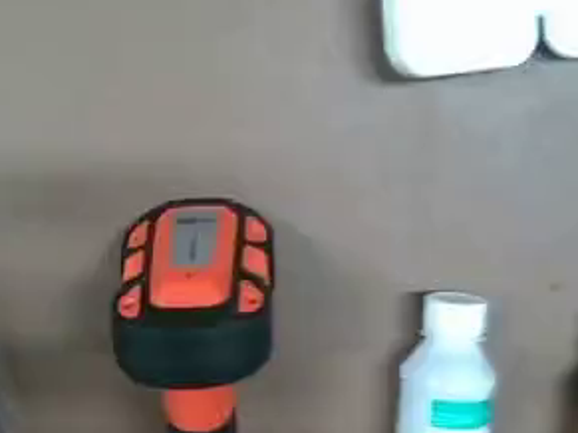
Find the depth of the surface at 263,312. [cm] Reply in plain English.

It's 32 cm away.

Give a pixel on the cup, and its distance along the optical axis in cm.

No cup in view, so I can't say.

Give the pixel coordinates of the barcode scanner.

191,396

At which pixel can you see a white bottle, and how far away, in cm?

445,400, 37 cm

